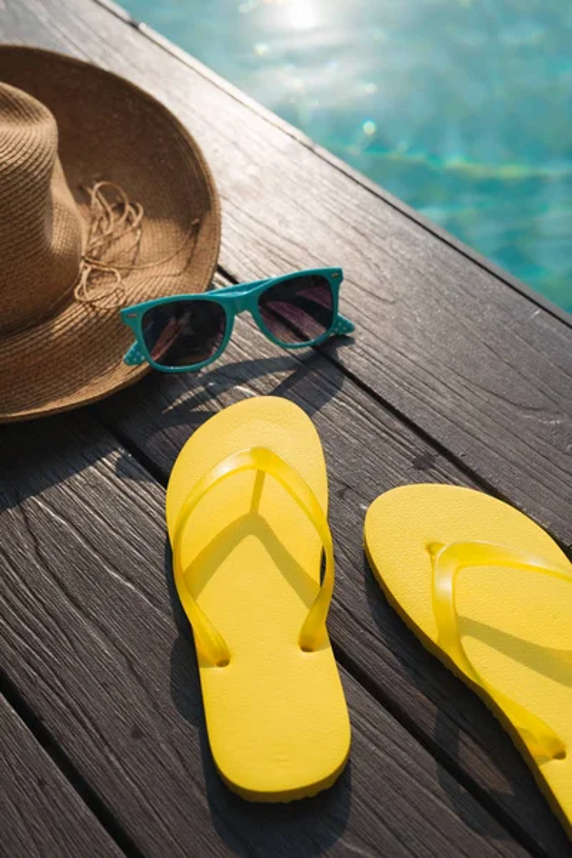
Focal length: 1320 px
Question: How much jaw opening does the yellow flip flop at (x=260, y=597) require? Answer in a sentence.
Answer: The real width of the yellow flip flop at (x=260, y=597) is roughly 8 centimeters.

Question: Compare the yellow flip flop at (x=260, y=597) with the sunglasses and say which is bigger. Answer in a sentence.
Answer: Size-wise, of the yellow flip flop at (x=260, y=597) and the sunglasses, the bigger one is the yellow flip flop.

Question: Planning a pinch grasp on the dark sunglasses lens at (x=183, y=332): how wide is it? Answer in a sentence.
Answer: The estimated width of the dark sunglasses lens at (x=183, y=332) is 5 centimeters.

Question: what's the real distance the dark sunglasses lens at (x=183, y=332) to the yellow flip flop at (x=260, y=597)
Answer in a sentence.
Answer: From the dark sunglasses lens at (x=183, y=332) to the yellow flip flop at (x=260, y=597) it is 20 centimeters.

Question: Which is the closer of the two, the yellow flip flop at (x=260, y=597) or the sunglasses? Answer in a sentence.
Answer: Of the yellow flip flop at (x=260, y=597) and the sunglasses, the lower depth value goes to the yellow flip flop.

